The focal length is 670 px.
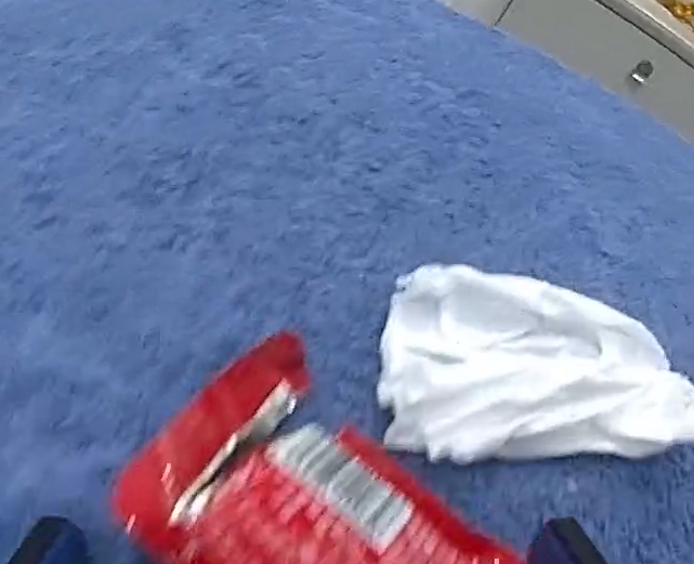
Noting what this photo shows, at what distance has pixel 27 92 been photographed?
187 mm

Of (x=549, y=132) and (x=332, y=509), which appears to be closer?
(x=332, y=509)

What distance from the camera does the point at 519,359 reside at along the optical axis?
0.172 metres

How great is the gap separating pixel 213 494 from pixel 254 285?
0.071m

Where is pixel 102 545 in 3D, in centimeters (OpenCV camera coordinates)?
(-4.7, 5.0, 11.5)

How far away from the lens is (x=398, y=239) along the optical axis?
0.689 feet

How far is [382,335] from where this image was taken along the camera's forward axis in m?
0.175

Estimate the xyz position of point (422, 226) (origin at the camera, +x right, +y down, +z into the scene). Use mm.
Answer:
(25, -18, 219)

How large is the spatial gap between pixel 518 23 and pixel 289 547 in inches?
44.89

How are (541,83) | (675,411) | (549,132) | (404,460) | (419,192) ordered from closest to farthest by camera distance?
(404,460), (675,411), (419,192), (549,132), (541,83)

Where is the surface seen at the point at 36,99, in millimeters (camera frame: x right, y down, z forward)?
(-96, -59, 187)

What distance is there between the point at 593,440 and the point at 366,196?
0.105 metres

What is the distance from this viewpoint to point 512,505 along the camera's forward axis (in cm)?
16.2

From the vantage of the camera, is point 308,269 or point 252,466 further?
point 308,269

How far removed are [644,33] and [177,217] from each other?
1.131 meters

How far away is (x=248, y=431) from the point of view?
0.129 m

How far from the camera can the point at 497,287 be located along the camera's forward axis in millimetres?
186

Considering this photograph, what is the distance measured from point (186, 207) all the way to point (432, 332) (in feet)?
0.249

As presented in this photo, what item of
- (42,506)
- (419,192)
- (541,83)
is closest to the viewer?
(42,506)

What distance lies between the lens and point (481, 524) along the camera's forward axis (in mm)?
154

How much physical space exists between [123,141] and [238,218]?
44 mm

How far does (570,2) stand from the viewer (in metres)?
1.039

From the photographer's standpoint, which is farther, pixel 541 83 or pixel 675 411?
pixel 541 83
